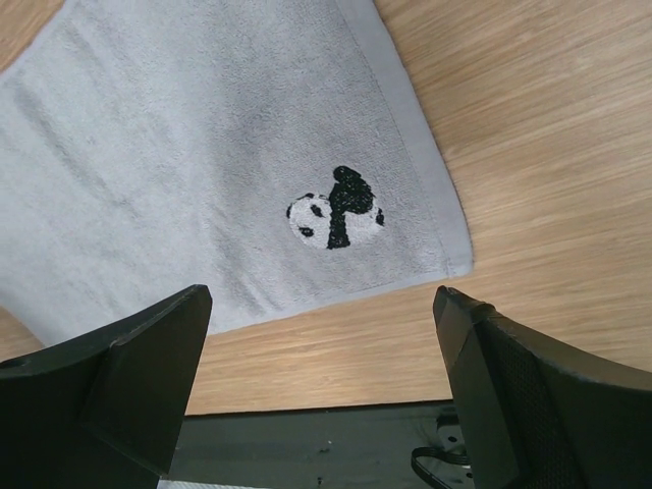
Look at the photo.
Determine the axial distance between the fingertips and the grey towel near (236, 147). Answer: 0.125 metres
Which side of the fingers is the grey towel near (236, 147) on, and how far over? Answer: 0.055 metres left
